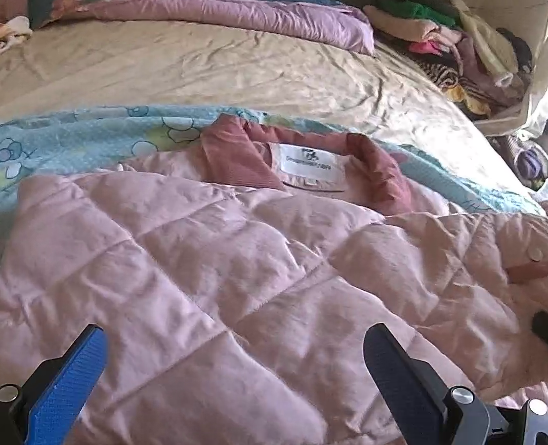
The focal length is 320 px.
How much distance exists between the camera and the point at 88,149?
28.9 cm

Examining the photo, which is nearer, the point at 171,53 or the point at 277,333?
the point at 277,333

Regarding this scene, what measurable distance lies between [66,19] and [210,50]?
1.963ft

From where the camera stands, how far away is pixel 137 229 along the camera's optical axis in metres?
0.176

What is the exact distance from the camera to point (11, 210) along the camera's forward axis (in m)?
0.220

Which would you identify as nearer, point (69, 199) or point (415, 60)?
point (69, 199)

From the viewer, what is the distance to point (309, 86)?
602 millimetres

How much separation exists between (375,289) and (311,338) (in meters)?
0.054

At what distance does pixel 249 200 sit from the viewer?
0.215 meters

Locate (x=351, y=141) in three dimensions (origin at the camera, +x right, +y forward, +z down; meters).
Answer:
(0.100, 0.389, -0.104)

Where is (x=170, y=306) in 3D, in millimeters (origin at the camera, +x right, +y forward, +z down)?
(-54, 154, 44)

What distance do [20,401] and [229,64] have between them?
65.1 cm

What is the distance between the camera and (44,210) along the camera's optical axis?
16.6 cm

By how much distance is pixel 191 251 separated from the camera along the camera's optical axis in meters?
0.173

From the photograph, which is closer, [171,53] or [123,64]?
[123,64]

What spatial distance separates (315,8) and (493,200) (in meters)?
0.861

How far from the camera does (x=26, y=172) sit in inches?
9.76

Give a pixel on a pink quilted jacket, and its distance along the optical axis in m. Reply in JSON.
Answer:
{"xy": [209, 275], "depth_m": 0.167}
